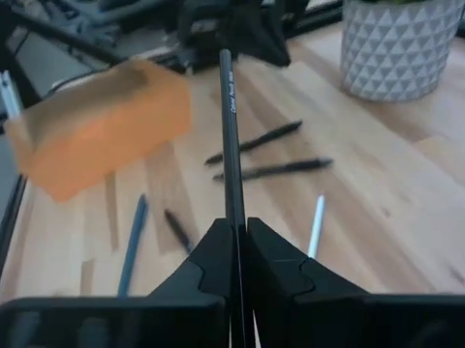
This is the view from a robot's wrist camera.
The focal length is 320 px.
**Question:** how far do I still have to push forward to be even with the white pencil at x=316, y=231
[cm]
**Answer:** Around 17.2 centimetres to go.

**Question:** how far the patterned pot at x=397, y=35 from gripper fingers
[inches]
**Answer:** About 15.0 inches from the patterned pot at x=397, y=35.

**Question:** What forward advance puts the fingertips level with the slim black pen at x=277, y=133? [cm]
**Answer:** Roughly 32.3 centimetres ahead of the tips.

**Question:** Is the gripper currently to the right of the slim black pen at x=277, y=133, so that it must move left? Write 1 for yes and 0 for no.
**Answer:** 0

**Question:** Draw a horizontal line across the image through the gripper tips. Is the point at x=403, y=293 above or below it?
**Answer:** In the image, the point at x=403, y=293 is below the gripper tips.

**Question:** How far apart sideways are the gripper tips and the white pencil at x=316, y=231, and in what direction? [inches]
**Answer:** It's 3.8 inches to the right.

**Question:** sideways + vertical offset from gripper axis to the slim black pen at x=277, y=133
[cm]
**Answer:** Shift 8.5 centimetres to the right and 4.2 centimetres down.

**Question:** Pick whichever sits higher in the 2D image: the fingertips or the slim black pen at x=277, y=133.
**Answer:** The slim black pen at x=277, y=133 is higher in the 2D image.

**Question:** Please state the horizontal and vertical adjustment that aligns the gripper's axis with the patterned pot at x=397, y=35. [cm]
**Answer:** The in-plane displacement from the gripper axis to the patterned pot at x=397, y=35 amounts to 21.3 centimetres to the right and 8.1 centimetres up.

